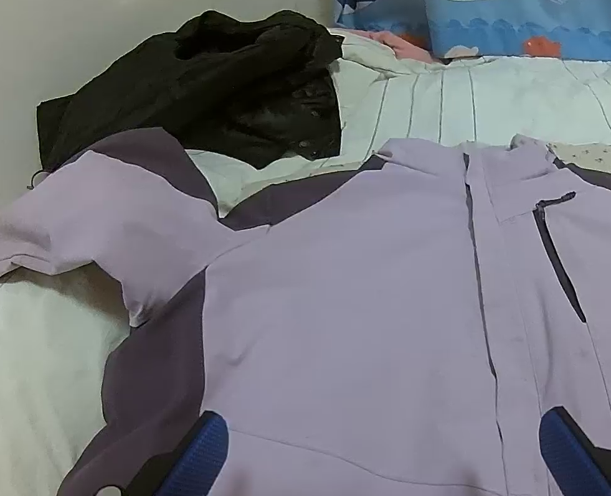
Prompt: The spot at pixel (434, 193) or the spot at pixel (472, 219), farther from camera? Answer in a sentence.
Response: The spot at pixel (434, 193) sits farther back.

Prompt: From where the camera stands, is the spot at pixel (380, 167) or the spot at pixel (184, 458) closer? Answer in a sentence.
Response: That's the spot at pixel (184, 458).

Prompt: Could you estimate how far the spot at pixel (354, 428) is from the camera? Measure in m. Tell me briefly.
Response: Maybe 0.183 m.

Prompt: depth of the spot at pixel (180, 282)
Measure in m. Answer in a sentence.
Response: That's 0.272 m.

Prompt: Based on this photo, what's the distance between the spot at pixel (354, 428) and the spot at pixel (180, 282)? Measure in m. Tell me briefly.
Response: Roughly 0.162 m.

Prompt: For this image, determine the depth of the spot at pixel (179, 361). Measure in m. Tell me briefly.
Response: 0.227 m from the camera.

